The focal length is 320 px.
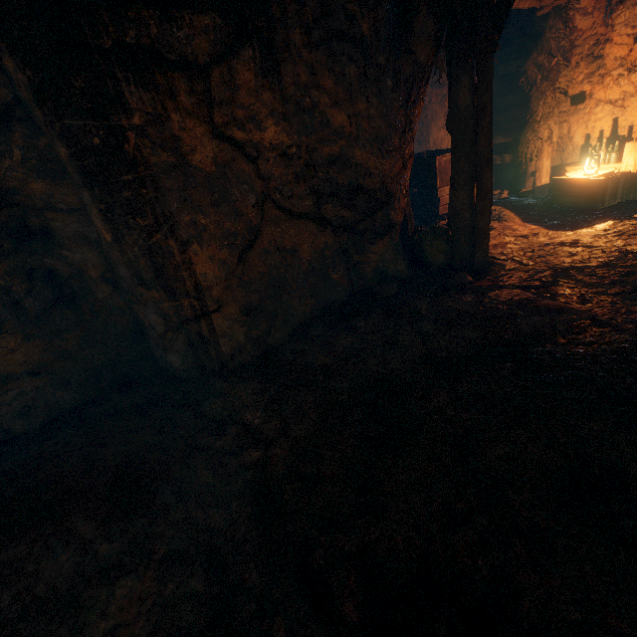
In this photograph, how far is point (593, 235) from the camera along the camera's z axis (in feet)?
17.0

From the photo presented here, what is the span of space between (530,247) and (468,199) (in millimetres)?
1786

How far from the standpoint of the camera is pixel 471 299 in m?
4.28

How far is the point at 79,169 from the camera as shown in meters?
3.10

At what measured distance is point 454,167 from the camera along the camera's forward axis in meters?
4.54

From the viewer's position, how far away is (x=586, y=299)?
3984 millimetres

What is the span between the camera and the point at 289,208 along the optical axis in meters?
4.21

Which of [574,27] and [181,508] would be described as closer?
[181,508]

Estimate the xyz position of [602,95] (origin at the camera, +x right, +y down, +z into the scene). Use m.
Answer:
(5.91, -4.65, 6.63)

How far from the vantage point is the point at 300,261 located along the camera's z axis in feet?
14.9

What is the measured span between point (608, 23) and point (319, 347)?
8273mm

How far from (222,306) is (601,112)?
8911mm

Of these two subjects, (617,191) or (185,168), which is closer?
(185,168)

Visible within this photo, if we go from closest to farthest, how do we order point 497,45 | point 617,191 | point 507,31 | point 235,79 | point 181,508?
1. point 181,508
2. point 235,79
3. point 497,45
4. point 617,191
5. point 507,31

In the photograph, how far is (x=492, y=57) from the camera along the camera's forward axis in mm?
3816

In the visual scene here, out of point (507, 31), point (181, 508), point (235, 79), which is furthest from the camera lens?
point (507, 31)

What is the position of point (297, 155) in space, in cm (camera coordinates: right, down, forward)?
(-26, -198, 387)

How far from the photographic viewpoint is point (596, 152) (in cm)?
635

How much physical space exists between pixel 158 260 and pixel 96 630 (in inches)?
120

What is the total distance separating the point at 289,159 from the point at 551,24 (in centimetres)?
691

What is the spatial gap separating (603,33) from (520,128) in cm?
231

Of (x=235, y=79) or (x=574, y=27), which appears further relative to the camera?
(x=574, y=27)

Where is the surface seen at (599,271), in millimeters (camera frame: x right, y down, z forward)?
(3835, -645, 4344)
